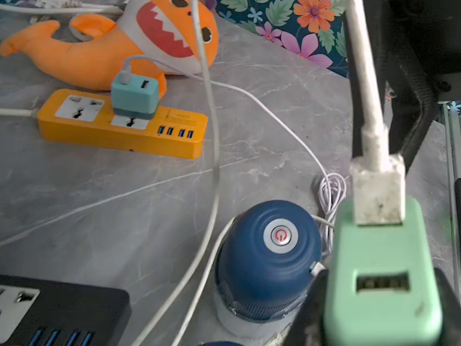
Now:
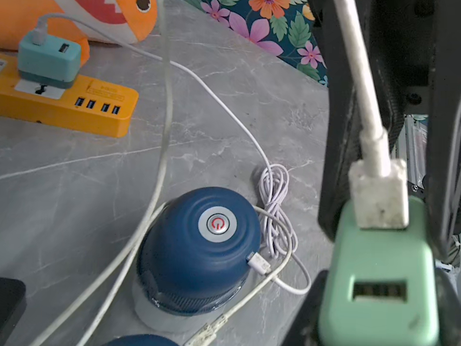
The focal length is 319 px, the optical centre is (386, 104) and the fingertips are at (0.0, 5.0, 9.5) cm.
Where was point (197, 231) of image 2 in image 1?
[262, 243]
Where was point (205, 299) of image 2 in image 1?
[275, 307]
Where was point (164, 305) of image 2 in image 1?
[240, 313]
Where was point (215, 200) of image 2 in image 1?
[277, 212]
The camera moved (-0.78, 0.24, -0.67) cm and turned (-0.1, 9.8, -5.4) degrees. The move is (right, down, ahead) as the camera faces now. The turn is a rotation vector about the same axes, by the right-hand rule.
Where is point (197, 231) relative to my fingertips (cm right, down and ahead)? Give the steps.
Same point in image 1: (262, 243)
Lens distortion: small, but non-square pixels can throw off triangulation
Depth ~ 25.2 cm
Right of the camera ~ -14.9 cm
Down from the camera ~ 9.4 cm
Offset = (right, down, depth) - fingertips = (-14.9, 9.4, 25.2) - (0.0, 5.0, 9.5) = (-14.9, 4.4, 15.7) cm
Would closing now pinch that exact spot? no
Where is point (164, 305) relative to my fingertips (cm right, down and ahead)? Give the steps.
Same point in image 1: (240, 313)
Lens distortion: small, but non-square pixels can throw off triangulation
Depth ~ 25.0 cm
Right of the camera ~ -17.4 cm
Down from the camera ~ 14.8 cm
Offset = (right, down, depth) - fingertips = (-17.4, 14.8, 25.0) - (0.0, 5.0, 9.5) = (-17.4, 9.8, 15.5) cm
Would closing now pinch that exact spot? no
